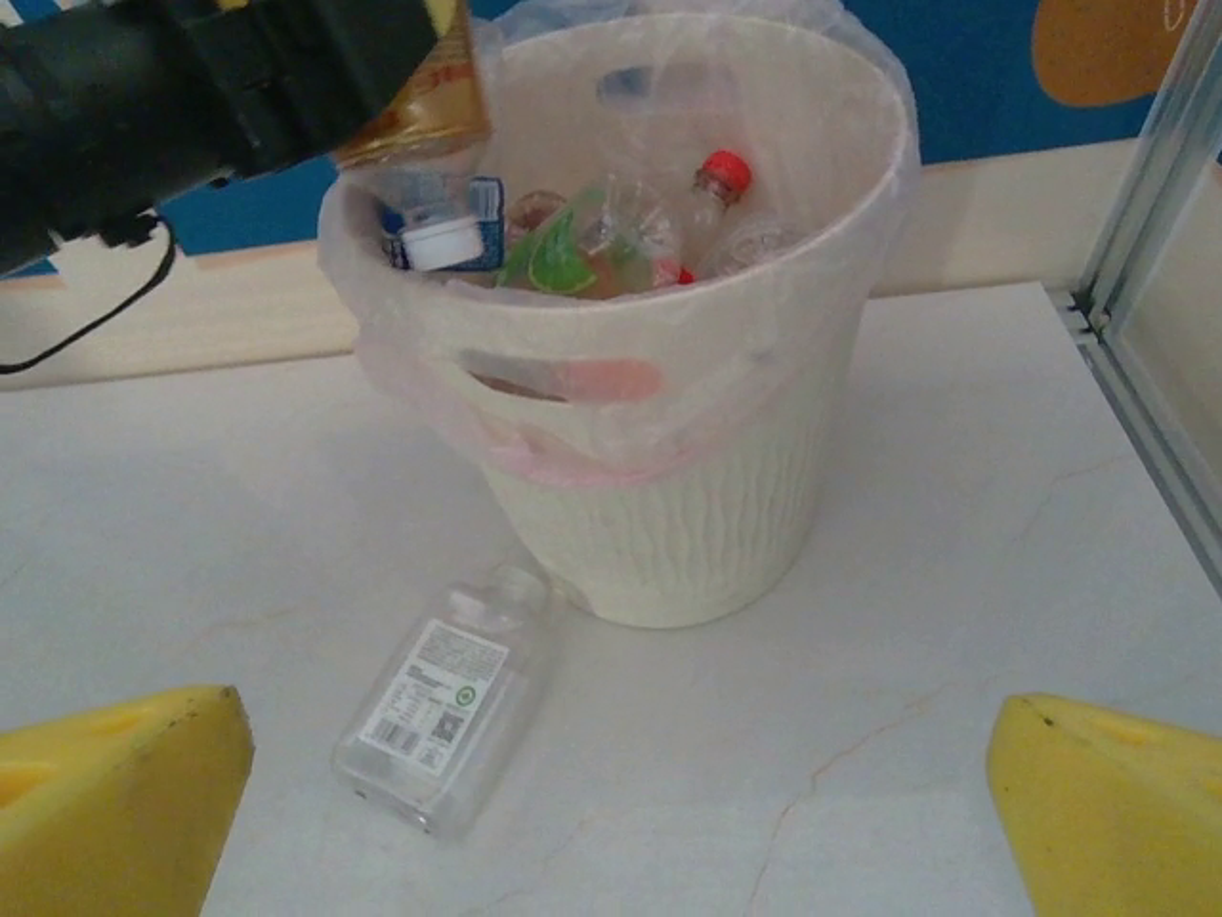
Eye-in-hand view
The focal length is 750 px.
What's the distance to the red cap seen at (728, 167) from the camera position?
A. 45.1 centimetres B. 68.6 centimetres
A.
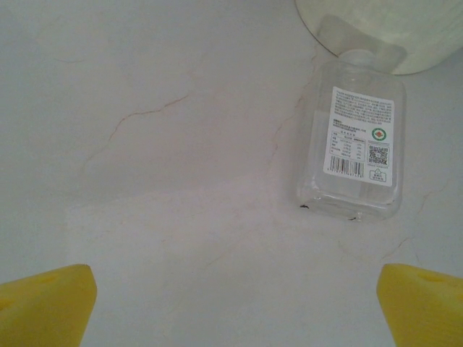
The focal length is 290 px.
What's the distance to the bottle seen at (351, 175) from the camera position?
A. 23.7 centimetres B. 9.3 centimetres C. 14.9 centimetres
A.
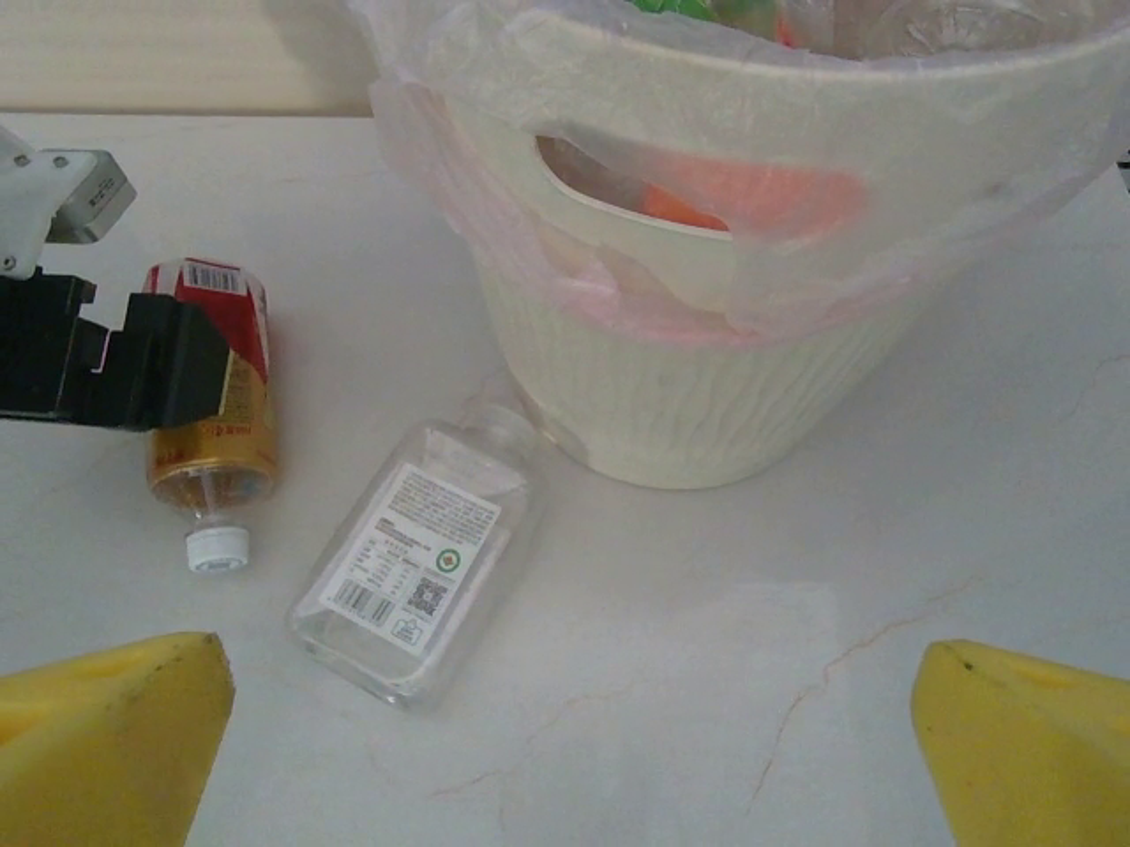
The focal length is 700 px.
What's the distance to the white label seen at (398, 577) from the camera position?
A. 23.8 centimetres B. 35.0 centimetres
B.
